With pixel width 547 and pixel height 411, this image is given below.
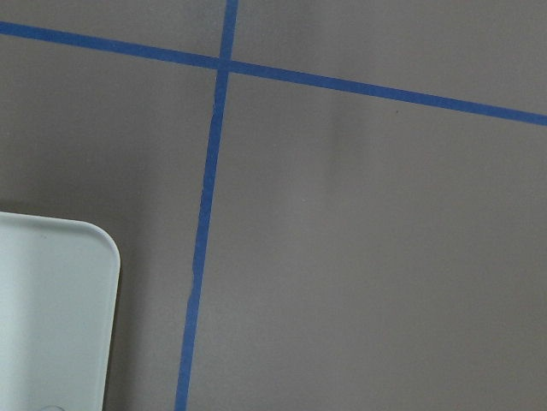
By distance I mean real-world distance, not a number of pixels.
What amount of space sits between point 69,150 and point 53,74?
6.4 centimetres

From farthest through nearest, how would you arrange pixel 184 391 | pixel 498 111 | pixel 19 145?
pixel 498 111, pixel 184 391, pixel 19 145

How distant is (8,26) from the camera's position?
0.320 meters

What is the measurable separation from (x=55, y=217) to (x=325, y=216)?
23.2 centimetres

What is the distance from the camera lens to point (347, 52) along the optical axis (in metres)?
0.360

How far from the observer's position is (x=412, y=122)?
0.371 meters

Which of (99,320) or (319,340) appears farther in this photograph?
(319,340)

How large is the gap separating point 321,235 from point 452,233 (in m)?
0.130

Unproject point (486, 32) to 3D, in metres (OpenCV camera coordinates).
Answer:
(0.205, -0.165, 0.379)

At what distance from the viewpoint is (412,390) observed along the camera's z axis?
14.96 inches

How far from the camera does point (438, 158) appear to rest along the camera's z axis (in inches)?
14.80

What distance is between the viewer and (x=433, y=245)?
0.378 meters

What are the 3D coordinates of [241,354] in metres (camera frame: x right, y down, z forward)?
(-0.029, 0.136, 0.356)

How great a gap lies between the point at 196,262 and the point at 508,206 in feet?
1.006

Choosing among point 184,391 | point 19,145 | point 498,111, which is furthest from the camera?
point 498,111

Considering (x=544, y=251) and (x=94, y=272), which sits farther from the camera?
(x=544, y=251)

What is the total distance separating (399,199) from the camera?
1.221ft

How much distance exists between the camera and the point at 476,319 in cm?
38.7

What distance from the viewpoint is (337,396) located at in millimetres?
370

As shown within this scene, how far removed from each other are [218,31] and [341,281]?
9.83 inches

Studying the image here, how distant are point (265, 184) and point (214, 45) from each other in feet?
0.422

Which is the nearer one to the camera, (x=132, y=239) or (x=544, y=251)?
(x=132, y=239)

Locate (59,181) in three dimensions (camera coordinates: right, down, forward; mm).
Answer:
(-179, -19, 330)
